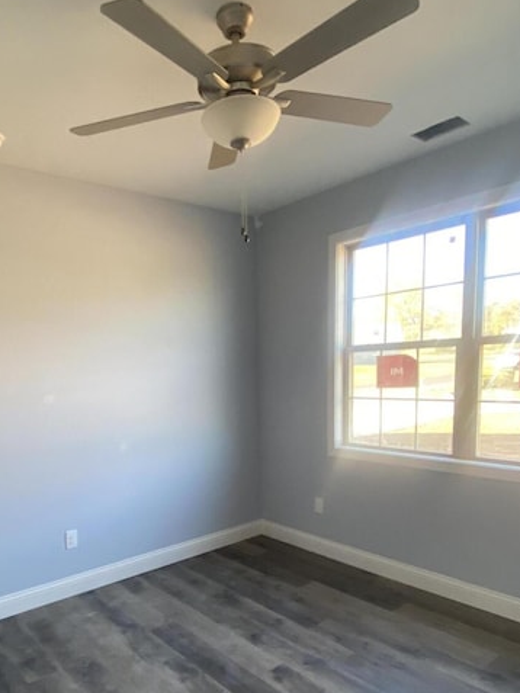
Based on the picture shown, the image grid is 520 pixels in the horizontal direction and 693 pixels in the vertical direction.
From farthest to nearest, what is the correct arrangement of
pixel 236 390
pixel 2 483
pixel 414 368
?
pixel 236 390 → pixel 414 368 → pixel 2 483

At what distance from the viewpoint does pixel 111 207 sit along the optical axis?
3.50 m

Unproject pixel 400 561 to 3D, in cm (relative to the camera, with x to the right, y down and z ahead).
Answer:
(96, 150, 339)

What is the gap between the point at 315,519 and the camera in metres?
3.93

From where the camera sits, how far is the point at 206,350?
403cm

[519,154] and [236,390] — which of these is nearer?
[519,154]

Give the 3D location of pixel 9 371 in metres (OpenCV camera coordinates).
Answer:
(-1.51, 0.16, 2.92)

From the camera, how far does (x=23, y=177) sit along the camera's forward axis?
10.2 feet

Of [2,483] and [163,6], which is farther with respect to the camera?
[2,483]

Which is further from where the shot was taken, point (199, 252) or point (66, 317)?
point (199, 252)

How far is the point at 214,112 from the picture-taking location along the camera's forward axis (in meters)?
1.74

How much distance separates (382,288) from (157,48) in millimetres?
2483

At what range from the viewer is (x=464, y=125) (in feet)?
10.2

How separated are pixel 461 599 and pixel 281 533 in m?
1.53

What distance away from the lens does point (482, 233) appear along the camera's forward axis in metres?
3.26

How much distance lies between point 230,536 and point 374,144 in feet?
9.73

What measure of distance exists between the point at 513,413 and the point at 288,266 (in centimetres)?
198

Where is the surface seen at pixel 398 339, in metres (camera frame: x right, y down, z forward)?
(0.91, 0.00, 3.61)

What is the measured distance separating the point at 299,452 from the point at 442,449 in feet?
3.75

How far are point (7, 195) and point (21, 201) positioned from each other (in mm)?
76

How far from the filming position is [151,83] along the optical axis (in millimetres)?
2353

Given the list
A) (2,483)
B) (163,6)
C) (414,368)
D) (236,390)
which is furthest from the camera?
(236,390)

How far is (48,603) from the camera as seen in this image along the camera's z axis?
290 cm
